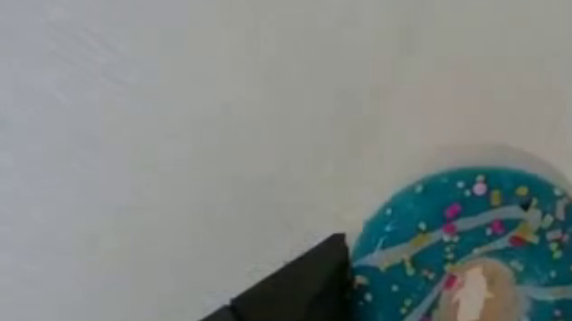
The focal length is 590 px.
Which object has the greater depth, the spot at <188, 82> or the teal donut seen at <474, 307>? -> the spot at <188, 82>
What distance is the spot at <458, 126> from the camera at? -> roughly 137 millimetres
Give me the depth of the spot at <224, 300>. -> roughly 144 millimetres
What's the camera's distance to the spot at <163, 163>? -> roughly 140 millimetres
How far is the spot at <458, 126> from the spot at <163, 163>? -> roughly 69 millimetres
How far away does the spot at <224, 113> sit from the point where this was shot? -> roughly 138 millimetres
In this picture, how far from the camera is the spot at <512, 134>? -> roughly 137 millimetres
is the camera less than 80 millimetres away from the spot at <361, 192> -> no
